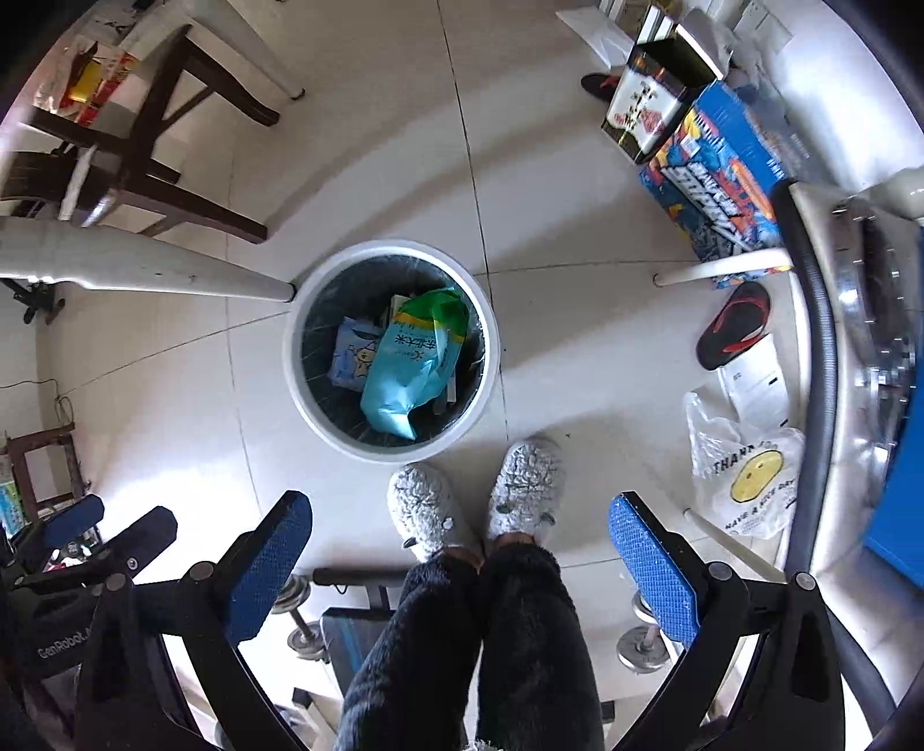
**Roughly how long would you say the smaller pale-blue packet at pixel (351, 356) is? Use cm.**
I make the smaller pale-blue packet at pixel (351, 356) about 9.5 cm.

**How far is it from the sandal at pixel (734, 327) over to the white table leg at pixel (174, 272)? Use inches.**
37.4 in or so.

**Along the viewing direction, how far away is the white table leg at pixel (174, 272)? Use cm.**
The camera is 33.4 cm from the white table leg at pixel (174, 272).

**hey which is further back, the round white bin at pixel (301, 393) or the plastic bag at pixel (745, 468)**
The more distant is the plastic bag.

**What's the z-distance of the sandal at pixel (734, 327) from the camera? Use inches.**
The camera is 21.4 in from the sandal at pixel (734, 327).

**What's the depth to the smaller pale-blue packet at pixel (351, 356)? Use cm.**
44.2 cm or so.

